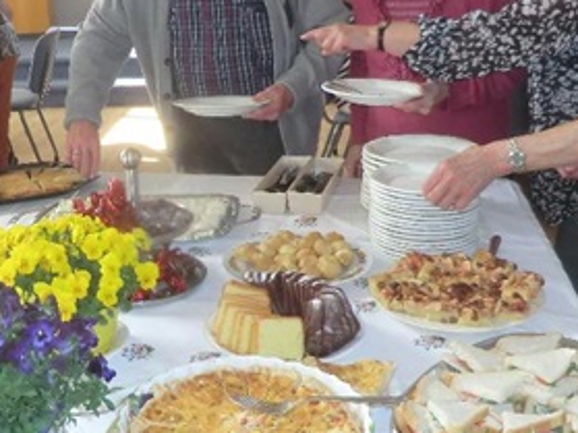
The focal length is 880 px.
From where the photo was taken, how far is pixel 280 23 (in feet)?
8.12

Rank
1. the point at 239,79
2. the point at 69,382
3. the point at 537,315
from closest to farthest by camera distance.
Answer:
the point at 69,382 → the point at 537,315 → the point at 239,79

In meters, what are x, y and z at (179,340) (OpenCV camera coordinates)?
(-0.18, 0.20, 1.41)

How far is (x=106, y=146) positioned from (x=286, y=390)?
16.3 feet

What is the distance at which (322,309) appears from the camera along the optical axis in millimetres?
1371

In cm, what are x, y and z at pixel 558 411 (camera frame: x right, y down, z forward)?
(31, 23, 108)

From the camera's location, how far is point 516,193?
7.03 feet

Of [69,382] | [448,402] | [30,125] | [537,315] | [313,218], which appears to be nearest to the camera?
[69,382]

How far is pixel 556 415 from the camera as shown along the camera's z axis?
3.47ft

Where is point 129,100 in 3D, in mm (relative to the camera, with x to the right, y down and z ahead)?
(-1338, -976, 7261)

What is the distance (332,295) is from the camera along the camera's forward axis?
4.56ft

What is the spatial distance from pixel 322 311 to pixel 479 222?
0.65 meters

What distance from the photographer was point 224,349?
1358 mm

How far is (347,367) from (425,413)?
17 centimetres

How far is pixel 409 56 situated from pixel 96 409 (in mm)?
1285

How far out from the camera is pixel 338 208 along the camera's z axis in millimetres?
2027

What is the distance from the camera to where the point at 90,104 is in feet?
7.78

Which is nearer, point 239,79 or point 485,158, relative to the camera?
point 485,158

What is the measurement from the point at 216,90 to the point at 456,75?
0.84 meters

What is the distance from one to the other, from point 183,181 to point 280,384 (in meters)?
1.15

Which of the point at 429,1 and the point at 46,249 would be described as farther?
the point at 429,1

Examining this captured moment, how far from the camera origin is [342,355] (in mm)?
1354
